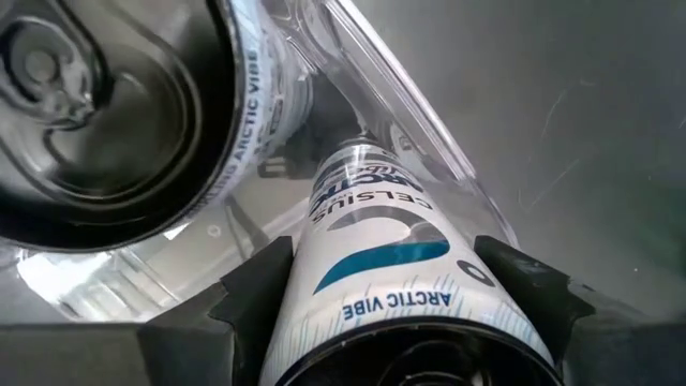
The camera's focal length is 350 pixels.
- Which is farther out, the silver-grey can at [399, 284] or the spot at [86, 305]?
- The spot at [86, 305] lies farther out.
- depth from camera for the spot at [437, 50]
- Roughly 19.7 centimeters from the viewpoint.
- Say whether the spot at [553, 287] is located less than 2.9 centimeters from the camera that shot this.
- no
- Can you tell how far the spot at [494, 47] is from the camera?
- It's roughly 19.7 centimeters from the lens.
- The spot at [133, 265] and the spot at [311, 311]: which is further from the camera?
- The spot at [133, 265] is more distant.
